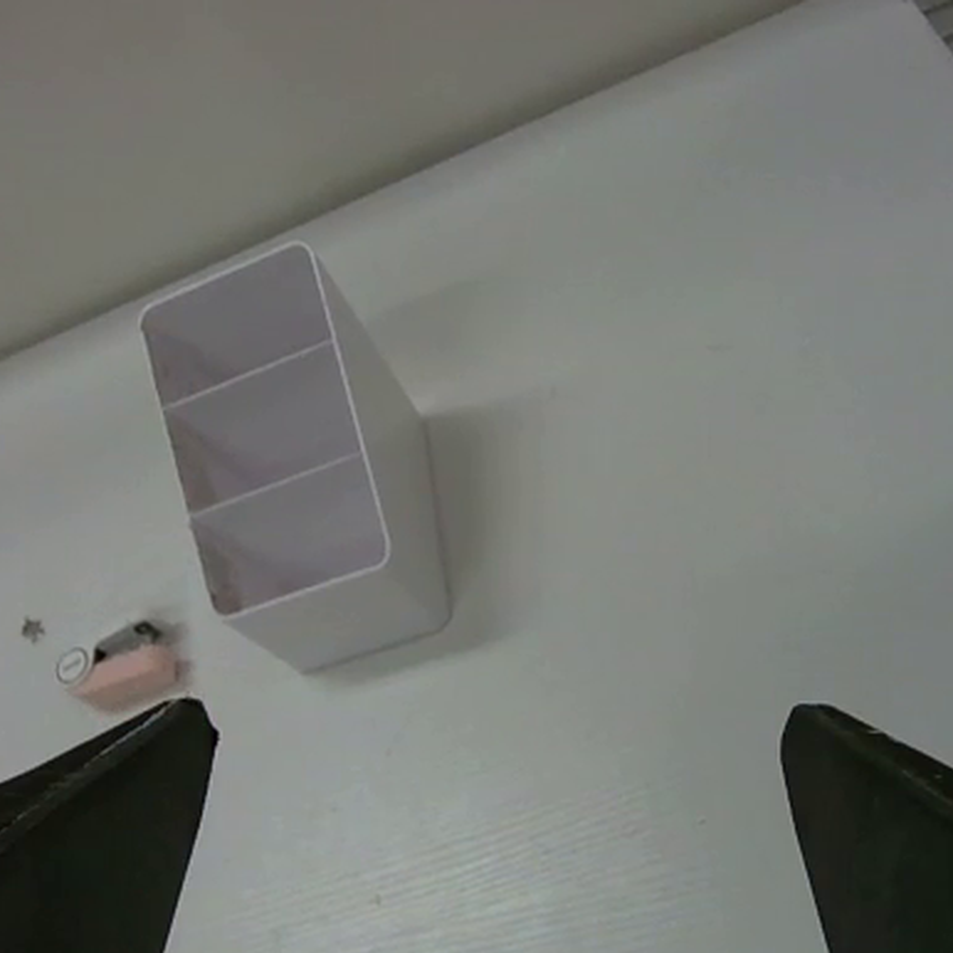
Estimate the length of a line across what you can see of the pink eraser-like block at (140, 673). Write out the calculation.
Real size ≈ 5.7 cm
Edges: (80, 697), (176, 659)
Apparent size = √((176 − 80)² + (697 − 659)²) = 103 px
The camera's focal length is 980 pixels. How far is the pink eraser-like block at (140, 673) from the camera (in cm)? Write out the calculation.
Depth = focal length × real size ÷ apparent size = 980 × 5.7 ÷ 103 = 54.2 cm
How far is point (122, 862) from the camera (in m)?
0.117
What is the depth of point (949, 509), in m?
0.418
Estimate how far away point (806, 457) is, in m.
0.455
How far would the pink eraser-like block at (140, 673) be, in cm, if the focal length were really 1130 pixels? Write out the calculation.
Depth = focal length × real size ÷ apparent size = 1130 × 5.7 ÷ 103 = 62.5 cm
